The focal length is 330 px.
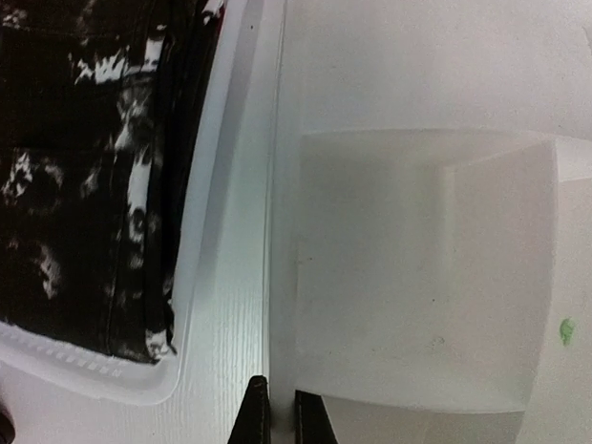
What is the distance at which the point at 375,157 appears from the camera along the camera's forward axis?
0.199m

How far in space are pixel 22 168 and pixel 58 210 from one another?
0.154 ft

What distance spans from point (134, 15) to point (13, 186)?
0.476ft

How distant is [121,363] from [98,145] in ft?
0.484

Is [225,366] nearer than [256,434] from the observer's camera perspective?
No

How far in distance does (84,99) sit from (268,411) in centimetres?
21.8

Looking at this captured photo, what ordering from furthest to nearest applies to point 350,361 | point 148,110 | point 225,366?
point 225,366
point 350,361
point 148,110

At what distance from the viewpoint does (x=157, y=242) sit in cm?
16.9

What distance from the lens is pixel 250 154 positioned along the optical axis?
0.981 feet

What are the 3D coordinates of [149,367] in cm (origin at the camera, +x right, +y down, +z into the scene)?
(-9.9, 9.8, 19.2)

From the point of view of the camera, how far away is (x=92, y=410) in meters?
0.284

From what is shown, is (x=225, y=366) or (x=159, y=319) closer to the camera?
(x=159, y=319)

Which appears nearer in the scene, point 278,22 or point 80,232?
point 80,232

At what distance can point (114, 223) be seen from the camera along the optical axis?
6.44 inches

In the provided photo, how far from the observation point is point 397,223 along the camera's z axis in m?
0.197

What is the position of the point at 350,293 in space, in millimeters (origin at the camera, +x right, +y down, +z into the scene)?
(34, 44, 197)

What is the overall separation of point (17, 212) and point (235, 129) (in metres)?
0.203

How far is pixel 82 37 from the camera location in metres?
0.174

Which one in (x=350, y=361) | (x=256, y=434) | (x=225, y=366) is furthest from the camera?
(x=225, y=366)

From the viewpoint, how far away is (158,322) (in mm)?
167

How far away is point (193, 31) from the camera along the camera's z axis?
7.31 inches

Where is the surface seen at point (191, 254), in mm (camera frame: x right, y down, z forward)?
(-64, 20, 194)

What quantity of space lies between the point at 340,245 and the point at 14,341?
0.870ft
